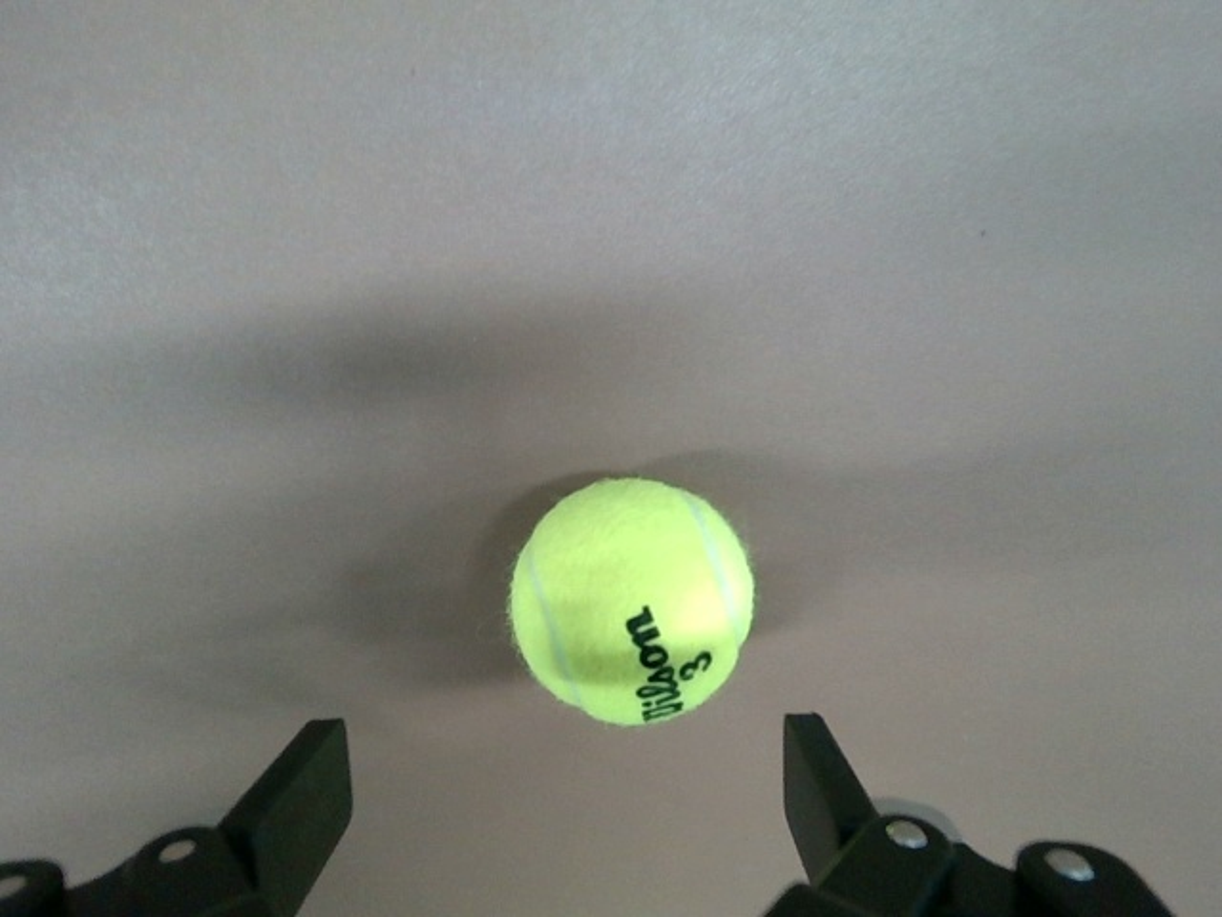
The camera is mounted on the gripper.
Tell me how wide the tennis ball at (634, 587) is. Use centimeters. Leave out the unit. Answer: 6.1
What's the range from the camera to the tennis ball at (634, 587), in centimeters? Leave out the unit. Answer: 17.7
